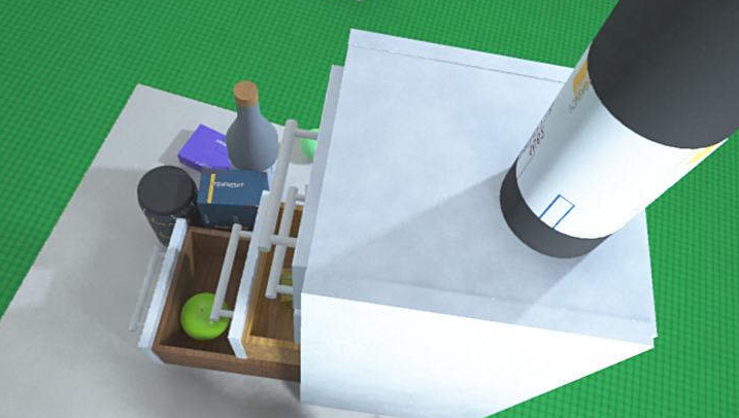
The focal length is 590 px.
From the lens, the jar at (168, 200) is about eighty-five centimetres away.
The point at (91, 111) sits two hundred six centimetres from the camera.
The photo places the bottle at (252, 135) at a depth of eighty-two centimetres.
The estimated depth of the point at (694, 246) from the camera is two hundred nine centimetres.
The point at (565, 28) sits two hundred forty-eight centimetres from the camera.
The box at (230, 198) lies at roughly eighty-four centimetres from the camera.
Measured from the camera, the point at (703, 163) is two hundred twenty-five centimetres away.
